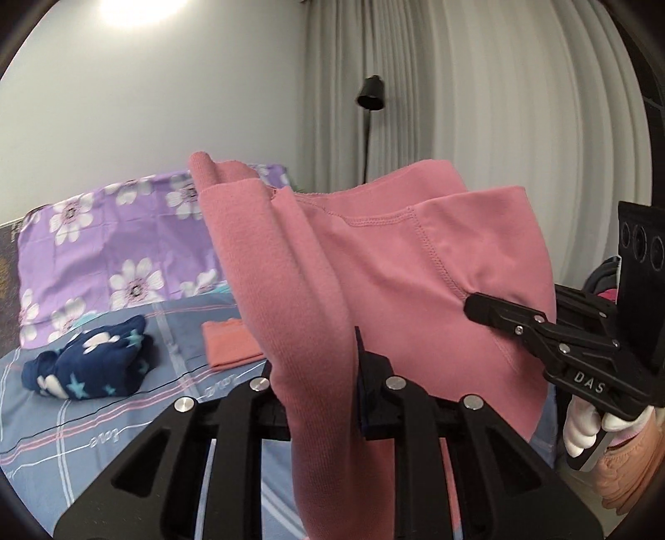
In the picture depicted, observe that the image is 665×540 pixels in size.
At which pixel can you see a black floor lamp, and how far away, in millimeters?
[369,95], 892 millimeters

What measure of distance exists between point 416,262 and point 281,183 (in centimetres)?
126.3

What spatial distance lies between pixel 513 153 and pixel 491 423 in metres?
1.114

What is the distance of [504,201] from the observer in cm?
13.2

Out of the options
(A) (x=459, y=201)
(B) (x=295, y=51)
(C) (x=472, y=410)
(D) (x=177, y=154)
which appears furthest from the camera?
(B) (x=295, y=51)

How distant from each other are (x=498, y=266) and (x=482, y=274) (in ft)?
0.046

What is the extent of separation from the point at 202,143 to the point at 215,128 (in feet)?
0.388

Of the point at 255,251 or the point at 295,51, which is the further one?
the point at 295,51

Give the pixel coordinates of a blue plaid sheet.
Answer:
(104, 423)

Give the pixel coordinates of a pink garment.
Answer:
(375, 265)

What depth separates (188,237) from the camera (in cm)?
95.2

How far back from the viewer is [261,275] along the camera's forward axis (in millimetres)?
70

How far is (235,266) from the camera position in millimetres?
70

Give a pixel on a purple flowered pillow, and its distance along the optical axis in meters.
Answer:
(116, 240), 0.737 meters

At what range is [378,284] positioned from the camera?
0.154 m

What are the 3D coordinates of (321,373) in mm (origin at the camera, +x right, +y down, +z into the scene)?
(-2, 30, 70)

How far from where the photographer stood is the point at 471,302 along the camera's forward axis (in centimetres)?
14.7

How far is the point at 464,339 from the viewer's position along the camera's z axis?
0.144 metres

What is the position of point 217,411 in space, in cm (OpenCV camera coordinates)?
(-3.4, 4.4, 6.5)

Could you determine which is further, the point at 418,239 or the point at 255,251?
the point at 418,239

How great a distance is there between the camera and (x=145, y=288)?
2.593 feet
